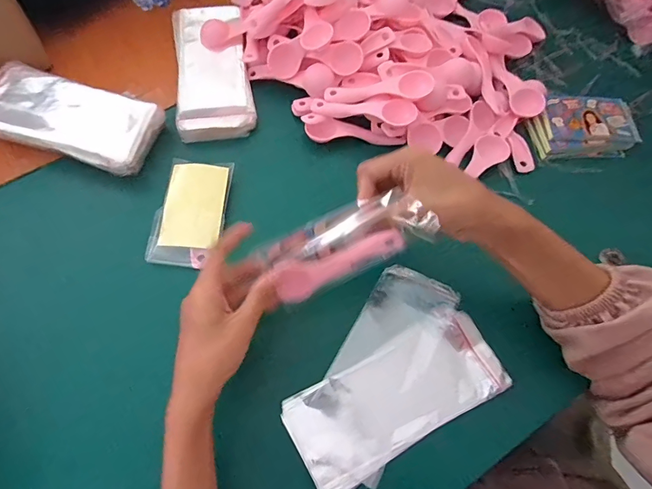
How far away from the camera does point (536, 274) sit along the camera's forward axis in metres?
0.315

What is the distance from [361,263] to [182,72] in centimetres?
32.2

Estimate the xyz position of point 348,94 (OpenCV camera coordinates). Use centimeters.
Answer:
(2.3, -16.3, 43.2)

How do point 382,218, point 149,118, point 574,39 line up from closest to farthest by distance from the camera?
point 382,218 → point 149,118 → point 574,39

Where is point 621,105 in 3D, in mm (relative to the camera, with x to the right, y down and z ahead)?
(334, -158, 479)

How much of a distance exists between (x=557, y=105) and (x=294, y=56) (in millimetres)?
301

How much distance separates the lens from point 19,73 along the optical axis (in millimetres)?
402

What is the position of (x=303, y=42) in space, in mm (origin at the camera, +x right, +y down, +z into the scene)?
(-26, -222, 430)

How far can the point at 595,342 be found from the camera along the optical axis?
31.3 centimetres

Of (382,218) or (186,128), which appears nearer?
(382,218)

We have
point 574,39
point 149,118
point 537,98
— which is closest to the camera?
point 149,118

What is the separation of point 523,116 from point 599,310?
248 mm

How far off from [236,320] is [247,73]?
32.3cm

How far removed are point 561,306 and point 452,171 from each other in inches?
5.38

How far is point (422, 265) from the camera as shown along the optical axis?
0.401 meters

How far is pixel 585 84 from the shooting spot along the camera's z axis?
0.510 metres

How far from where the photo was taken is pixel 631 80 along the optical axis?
513mm

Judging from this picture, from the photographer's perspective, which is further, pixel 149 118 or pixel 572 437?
pixel 572 437

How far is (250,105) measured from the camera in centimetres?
44.5

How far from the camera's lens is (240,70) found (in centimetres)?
46.1

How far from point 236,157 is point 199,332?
0.734ft

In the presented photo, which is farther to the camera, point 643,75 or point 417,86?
point 643,75

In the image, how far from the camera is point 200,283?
291 millimetres
